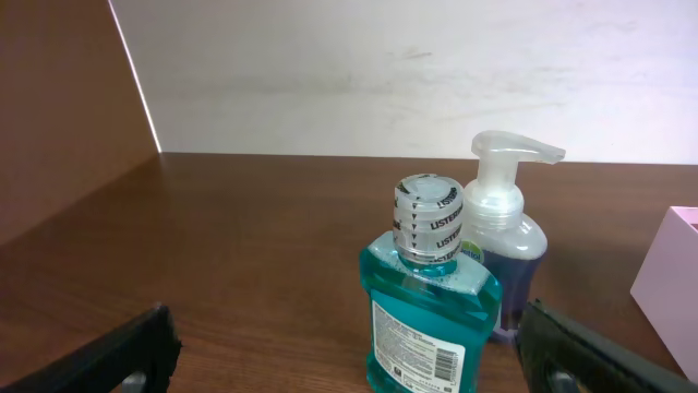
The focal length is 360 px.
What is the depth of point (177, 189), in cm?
57.2
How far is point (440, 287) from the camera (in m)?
0.16
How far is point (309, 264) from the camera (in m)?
0.39
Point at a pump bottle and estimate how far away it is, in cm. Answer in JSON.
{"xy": [505, 241], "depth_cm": 23.8}
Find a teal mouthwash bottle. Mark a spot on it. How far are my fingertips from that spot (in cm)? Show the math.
Where the fingertips would meet: at (346, 322), depth ≈ 9.5 cm
Teal mouthwash bottle: at (434, 290), depth ≈ 16.6 cm
Ahead = object depth − fingertip depth = 16.6 − 9.5 = 7.1 cm
Right of the fingertips ≈ 4.1 cm
Down from the fingertips ≈ 1.0 cm
Straight-line distance = √(ahead² + right² + down²) = √(7.1² + 4.1² + 1.0²) = 8.3 cm
